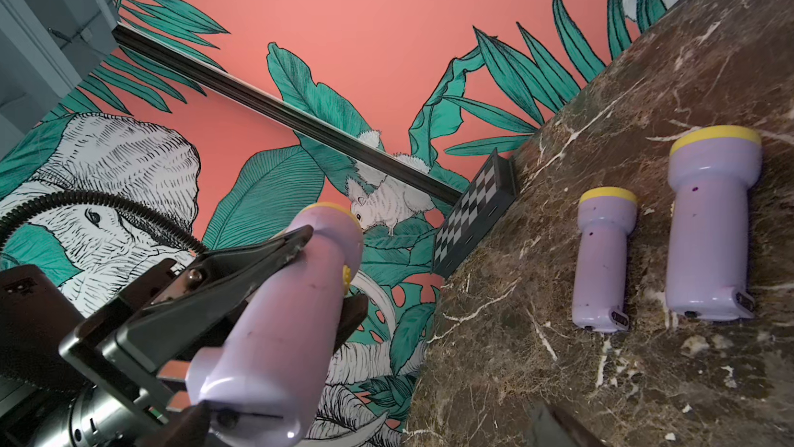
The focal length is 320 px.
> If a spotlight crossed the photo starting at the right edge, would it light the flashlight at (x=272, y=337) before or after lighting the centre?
after
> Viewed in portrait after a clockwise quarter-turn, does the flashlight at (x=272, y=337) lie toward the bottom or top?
top
